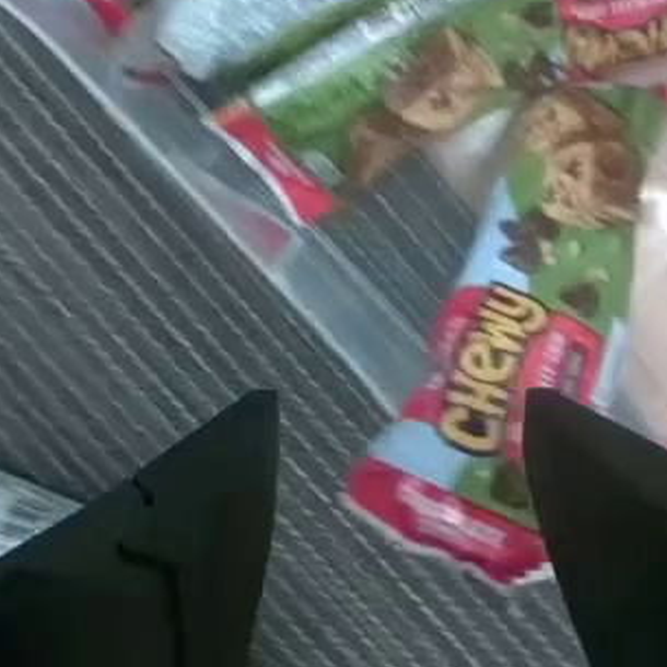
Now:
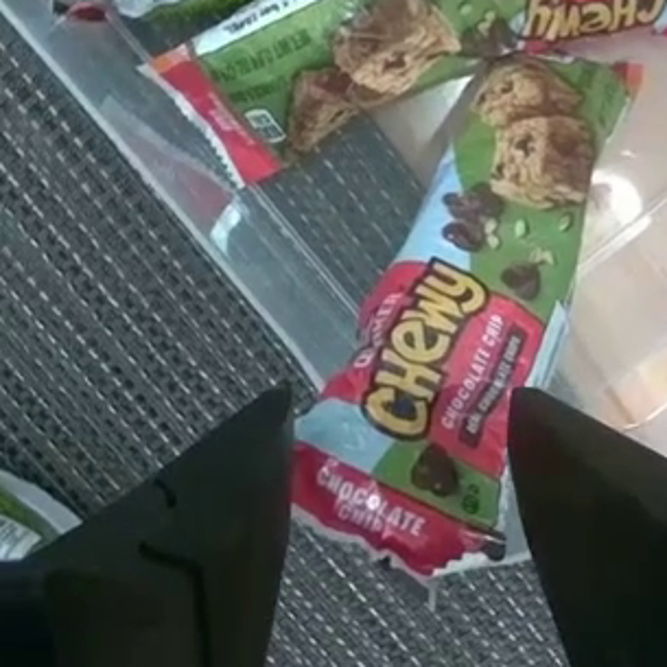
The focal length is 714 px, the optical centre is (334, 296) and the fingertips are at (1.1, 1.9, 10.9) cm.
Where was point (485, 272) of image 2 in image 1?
[544, 292]
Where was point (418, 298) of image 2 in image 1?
[482, 320]
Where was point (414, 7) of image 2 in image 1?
[457, 48]
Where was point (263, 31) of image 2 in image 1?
[317, 80]
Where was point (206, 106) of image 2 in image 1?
[265, 153]
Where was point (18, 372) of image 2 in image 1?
[98, 414]
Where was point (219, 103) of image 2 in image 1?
[277, 150]
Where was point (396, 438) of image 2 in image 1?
[471, 454]
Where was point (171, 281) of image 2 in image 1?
[238, 319]
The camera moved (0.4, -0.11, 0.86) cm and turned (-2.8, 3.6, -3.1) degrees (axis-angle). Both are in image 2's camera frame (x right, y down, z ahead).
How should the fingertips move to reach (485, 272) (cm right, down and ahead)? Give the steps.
Match in image 1: (544, 292)
Lens distortion: small
Without the rotation = (544, 292) rotated by (2.8, -3.6, 3.1) degrees = (497, 267)
Shift in x = 497 - 485 = 12 px
Pixels from centre = 497 - 334 = 163 px
Depth = (focal length * move right - pixels from centre * move ahead) / shift = (714 * 0.4 - 163 * 0.86) / 12 = (285.6 - 140.18) / 12 = 145.42 / 12 = 12.1 cm
Right of the camera = (x - centre x) * depth / focal length = (485 - 334) * 12.1 / 714 = 2.6 cm
Down from the camera = (y - centre y) * depth / focal length = (272 - 296) * 12.1 / 714 = -0.4 cm
Offset = (right, down, depth) - fingertips = (2.6, -0.4, 12.1) - (1.1, 1.9, 10.9) = (1.5, -2.3, 1.2) cm
Would closing now pinch that exact spot? no
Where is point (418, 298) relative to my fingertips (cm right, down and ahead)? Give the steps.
Match in image 1: (482, 320)
Lens distortion: small
Without the rotation = (482, 320) rotated by (2.8, -3.6, 3.1) degrees = (435, 292)
Shift in x = 435 - 418 = 17 px
Pixels from centre = 435 - 334 = 101 px
Depth = (focal length * move right - pixels from centre * move ahead) / shift = (714 * 0.4 - 101 * 0.86) / 17 = (285.6 - 86.86) / 17 = 198.74 / 17 = 11.7 cm
Right of the camera = (x - centre x) * depth / focal length = (418 - 334) * 11.7 / 714 = 1.4 cm
Down from the camera = (y - centre y) * depth / focal length = (298 - 296) * 11.7 / 714 = 0.0 cm
Offset = (right, down, depth) - fingertips = (1.4, 0.0, 11.7) - (1.1, 1.9, 10.9) = (0.3, -1.9, 0.8) cm
Would closing now pinch that exact spot? maybe
